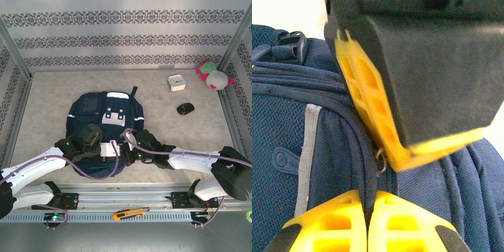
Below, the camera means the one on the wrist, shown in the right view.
Relative to the jaws and in their own frame, the student bag located at (254,136) is 6.4 cm to the left, 1.6 cm up and 3.2 cm forward.
